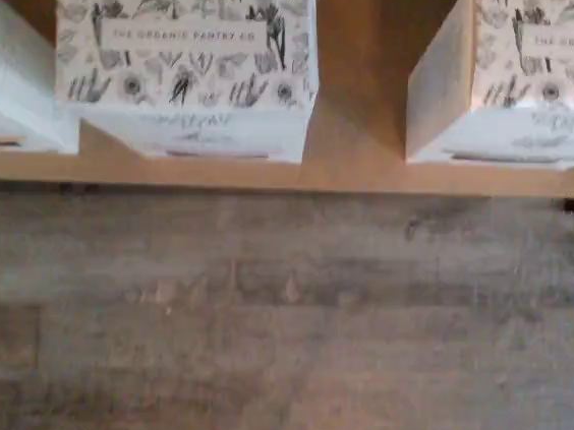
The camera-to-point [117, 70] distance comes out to 28.8 centimetres.
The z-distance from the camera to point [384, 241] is 53.8 centimetres.
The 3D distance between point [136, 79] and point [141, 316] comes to 29.0 centimetres.
